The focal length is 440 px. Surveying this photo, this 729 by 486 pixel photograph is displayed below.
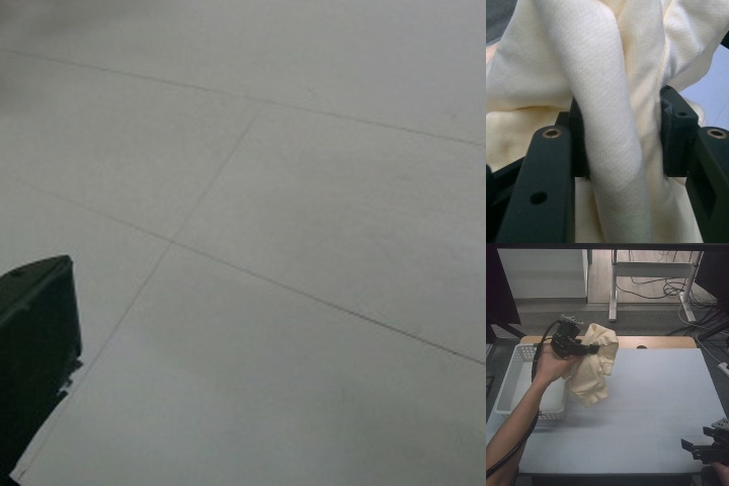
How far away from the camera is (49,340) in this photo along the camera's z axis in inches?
3.17

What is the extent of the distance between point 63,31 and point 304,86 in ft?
0.642

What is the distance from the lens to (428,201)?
0.591 ft

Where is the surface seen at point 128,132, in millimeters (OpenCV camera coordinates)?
(-63, -61, 246)

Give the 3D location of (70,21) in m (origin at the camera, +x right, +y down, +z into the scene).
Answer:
(-0.127, -0.163, 0.323)

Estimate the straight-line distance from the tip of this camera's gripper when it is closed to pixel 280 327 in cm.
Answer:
6.2

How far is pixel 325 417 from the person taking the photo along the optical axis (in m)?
0.148

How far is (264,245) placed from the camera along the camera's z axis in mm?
188

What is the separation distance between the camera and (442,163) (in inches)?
7.39

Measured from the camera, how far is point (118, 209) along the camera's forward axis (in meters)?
0.219

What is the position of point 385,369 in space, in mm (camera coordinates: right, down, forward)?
(50, 44, 151)

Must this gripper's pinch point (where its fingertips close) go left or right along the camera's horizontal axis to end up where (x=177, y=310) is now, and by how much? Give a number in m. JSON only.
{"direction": "left", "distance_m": 0.038}

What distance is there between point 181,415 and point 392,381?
0.076m

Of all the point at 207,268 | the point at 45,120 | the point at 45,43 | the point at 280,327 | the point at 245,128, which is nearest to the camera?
the point at 280,327

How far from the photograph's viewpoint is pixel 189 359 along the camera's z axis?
171 millimetres

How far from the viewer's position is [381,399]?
14.7 cm

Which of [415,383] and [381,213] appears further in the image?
[381,213]

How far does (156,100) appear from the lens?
0.254 m

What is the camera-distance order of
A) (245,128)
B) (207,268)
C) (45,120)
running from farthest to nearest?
(45,120)
(245,128)
(207,268)

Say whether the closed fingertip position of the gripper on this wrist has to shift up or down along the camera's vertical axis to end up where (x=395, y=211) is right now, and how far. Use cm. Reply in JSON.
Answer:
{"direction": "up", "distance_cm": 1.9}

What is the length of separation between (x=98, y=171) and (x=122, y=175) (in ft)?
0.053

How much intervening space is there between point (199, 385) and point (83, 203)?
0.116 m

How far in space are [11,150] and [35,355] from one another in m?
0.224

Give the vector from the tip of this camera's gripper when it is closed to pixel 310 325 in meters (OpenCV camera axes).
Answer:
(0.015, 0.025, 0.054)

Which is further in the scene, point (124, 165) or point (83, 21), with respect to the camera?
point (83, 21)

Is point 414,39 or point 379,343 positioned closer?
point 379,343
